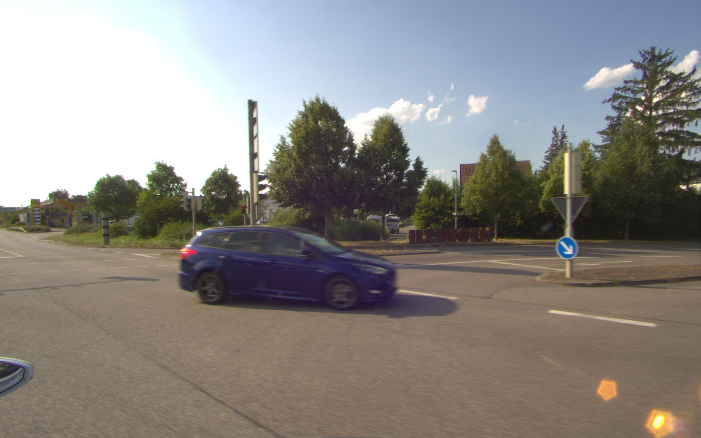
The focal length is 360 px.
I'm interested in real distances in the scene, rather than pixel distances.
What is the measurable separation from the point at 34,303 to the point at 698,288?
15.5 meters

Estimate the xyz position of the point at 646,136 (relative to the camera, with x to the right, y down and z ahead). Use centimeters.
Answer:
(2416, -701, 2930)

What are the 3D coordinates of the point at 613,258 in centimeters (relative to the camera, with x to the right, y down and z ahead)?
(1339, 163, 1827)

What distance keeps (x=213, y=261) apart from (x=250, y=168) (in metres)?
8.37

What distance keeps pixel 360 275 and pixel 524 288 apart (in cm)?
476

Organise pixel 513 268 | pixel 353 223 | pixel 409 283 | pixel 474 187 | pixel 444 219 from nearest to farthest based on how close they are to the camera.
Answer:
1. pixel 409 283
2. pixel 513 268
3. pixel 474 187
4. pixel 353 223
5. pixel 444 219

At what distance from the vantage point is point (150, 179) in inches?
1883

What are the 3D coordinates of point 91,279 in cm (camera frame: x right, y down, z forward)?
(-742, 149, 1027)

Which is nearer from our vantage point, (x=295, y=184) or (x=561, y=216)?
(x=295, y=184)

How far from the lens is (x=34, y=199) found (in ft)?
231

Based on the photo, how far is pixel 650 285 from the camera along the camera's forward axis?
9798 millimetres

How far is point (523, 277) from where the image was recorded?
35.7ft

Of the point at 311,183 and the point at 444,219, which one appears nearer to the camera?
the point at 311,183

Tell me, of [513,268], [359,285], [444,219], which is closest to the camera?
[359,285]

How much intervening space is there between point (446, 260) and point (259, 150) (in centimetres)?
917

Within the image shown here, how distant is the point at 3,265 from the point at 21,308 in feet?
35.3

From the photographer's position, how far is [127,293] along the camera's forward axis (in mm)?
8164

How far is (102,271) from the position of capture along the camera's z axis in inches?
471

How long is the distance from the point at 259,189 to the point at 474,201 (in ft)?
62.8

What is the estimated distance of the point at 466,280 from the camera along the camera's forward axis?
9.84m

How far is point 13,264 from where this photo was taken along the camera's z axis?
14499mm

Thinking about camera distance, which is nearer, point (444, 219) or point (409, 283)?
point (409, 283)

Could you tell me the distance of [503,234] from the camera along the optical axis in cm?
3430
